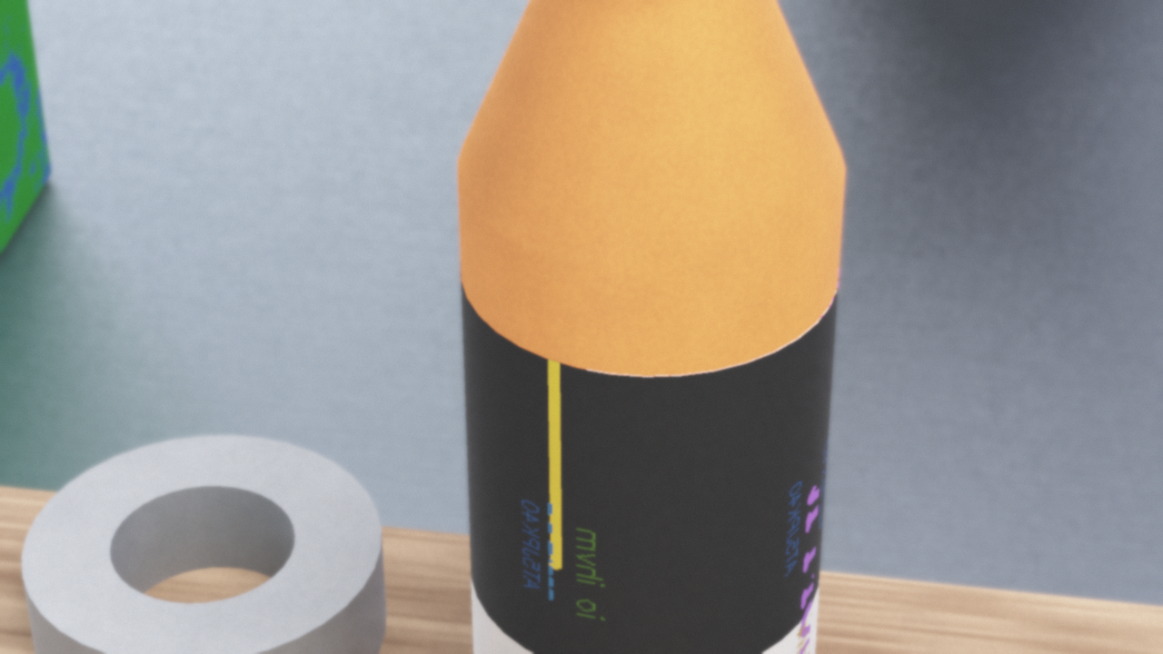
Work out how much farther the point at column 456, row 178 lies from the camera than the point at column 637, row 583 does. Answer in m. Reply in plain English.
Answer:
The point at column 456, row 178 sits deeper in the scene than the point at column 637, row 583, by 1.80 m.
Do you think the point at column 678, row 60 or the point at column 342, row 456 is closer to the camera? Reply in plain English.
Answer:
Between the point at column 678, row 60 and the point at column 342, row 456, the one that comes first in depth is the point at column 678, row 60.
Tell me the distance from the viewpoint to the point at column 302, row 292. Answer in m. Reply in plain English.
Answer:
The range from the camera to the point at column 302, row 292 is 2.04 m.
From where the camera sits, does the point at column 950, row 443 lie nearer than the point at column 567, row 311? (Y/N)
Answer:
N
